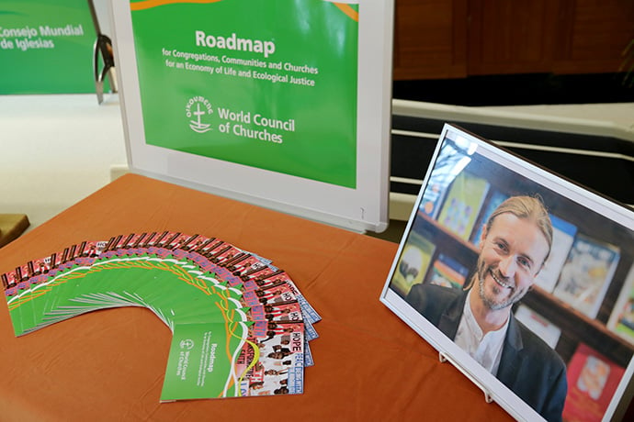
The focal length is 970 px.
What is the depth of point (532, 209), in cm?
125.6
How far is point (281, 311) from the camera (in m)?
1.459
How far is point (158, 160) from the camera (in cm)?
197.5
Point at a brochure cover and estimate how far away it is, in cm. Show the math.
Position in the image: (232, 362)
Edges: (168, 364), (302, 359)
Size in the image = sqrt((302 - 168)**2 + (364 - 359)**2) = 134 px
True size ~ 18.9 cm
Depth = focal length * true size / size in the image = 970 * 18.9 / 134 = 136.8 cm
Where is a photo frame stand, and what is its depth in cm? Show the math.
Position in the image: (467, 374)
Edges: (438, 351), (492, 399)
Size in the image = sqrt((492 - 438)**2 + (399 - 351)**2) = 72 px
True size ~ 10.1 cm
Depth = focal length * true size / size in the image = 970 * 10.1 / 72 = 136.1 cm
